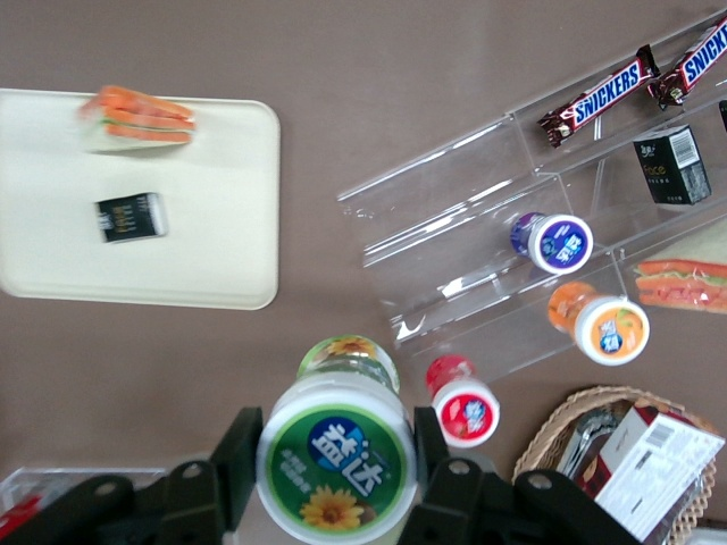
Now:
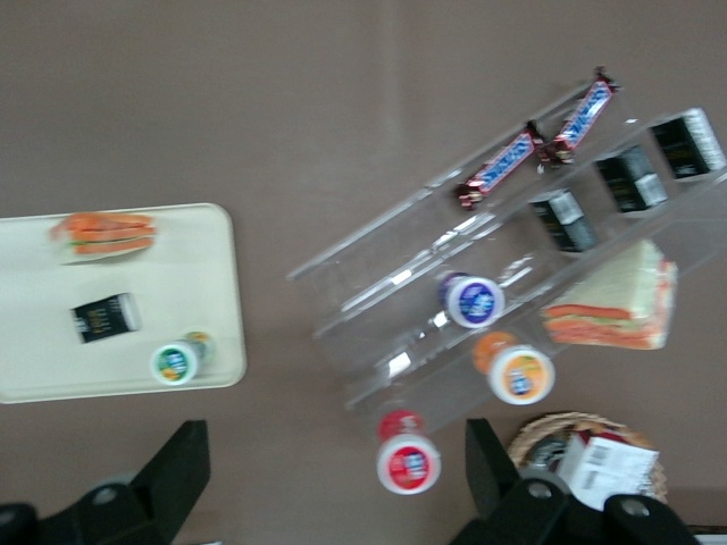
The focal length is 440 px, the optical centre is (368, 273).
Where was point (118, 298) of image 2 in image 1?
[147, 196]
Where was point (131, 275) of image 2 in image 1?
[163, 173]
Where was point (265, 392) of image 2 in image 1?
[294, 321]
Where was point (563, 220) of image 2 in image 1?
[676, 163]
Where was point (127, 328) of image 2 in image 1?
[154, 232]
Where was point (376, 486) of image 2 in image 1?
hidden
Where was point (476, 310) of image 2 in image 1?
[560, 253]
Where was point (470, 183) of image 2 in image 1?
[562, 113]
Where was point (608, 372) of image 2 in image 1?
[670, 350]
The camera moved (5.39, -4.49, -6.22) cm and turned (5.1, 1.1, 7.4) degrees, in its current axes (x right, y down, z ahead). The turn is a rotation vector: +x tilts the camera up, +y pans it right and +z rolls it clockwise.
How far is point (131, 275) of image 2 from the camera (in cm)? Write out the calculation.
Same point in image 1: (163, 173)
Lens distortion: small
Without the rotation = (163, 173) rotated by (-5.1, -1.1, -7.4) degrees = (147, 240)
Disparity in y = 240 - 275 = -35 px
Pixels from centre = 240 - 273 = -33 px
Depth = (focal length · move down - pixels from centre · move ahead) / disparity = (440 · (-4.49) - (-33) · (-6.22)) / (-35) = (-1975.6 - 205.26) / (-35) = -2180.86 / (-35) = 62.3 cm
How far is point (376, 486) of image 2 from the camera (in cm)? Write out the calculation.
Same point in image 1: hidden, so can't triangulate
Depth ≈ 65.9 cm
